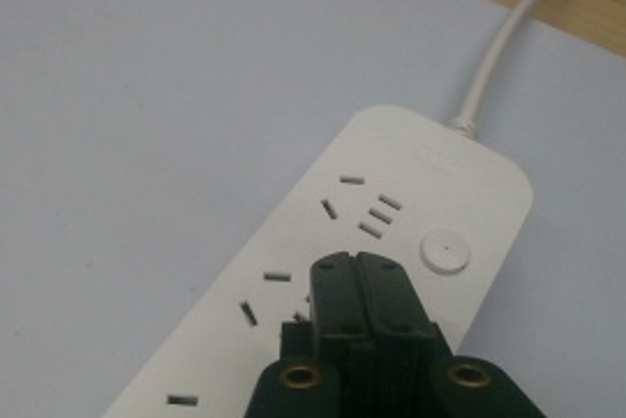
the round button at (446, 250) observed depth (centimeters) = 15
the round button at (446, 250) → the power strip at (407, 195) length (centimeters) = 2
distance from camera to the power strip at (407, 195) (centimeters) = 16
